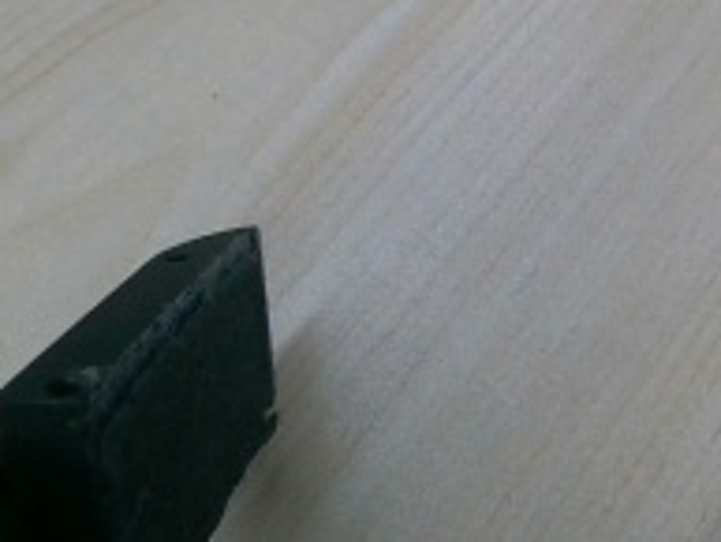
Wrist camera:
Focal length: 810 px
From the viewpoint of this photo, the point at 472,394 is 10.3 centimetres away.
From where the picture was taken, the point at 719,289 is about 10.3 centimetres away.
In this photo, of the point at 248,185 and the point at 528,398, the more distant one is the point at 248,185.
